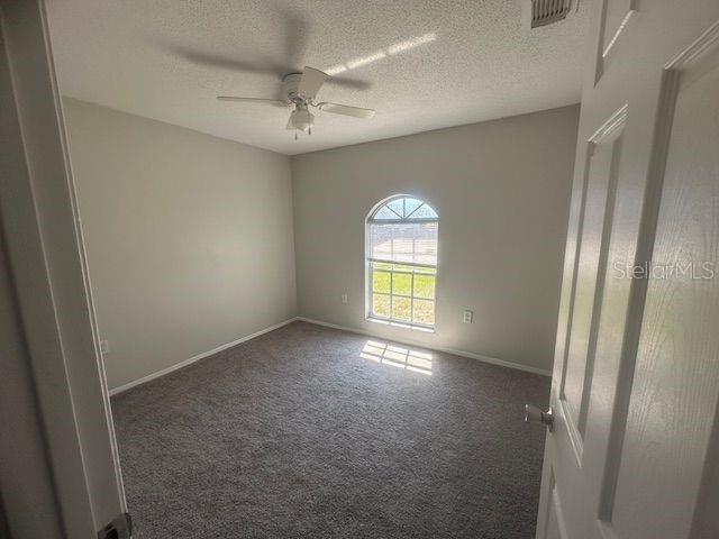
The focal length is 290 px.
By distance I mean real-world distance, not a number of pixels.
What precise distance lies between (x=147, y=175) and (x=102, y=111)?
546 mm

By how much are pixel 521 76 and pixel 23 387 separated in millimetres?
2645

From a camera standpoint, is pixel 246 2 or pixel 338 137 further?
pixel 338 137

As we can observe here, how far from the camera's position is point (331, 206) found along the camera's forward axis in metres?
3.85

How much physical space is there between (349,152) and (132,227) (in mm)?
2445

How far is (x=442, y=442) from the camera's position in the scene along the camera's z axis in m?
1.97

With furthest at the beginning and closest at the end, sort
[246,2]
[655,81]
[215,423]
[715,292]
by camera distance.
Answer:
[215,423] → [246,2] → [655,81] → [715,292]

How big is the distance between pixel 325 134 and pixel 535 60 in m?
2.00

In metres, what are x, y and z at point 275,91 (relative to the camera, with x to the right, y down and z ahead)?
(-0.62, -1.31, 2.11)

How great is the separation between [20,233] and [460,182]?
10.3 ft

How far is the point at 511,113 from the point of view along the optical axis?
2.61 m

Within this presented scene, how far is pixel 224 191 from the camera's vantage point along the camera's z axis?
10.8ft

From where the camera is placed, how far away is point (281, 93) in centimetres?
212

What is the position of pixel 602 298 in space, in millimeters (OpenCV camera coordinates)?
(482, 57, 566)

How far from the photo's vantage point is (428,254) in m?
3.38

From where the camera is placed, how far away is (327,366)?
3.01 metres

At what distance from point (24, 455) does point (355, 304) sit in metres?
3.54

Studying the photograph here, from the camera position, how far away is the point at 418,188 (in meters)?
3.23

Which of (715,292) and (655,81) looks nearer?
(715,292)

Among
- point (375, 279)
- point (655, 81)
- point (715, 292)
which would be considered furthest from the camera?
point (375, 279)

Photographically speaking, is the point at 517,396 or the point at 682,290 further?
the point at 517,396

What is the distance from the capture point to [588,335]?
0.64 meters

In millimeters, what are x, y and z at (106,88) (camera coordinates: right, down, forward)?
(-1803, -1291, 2031)
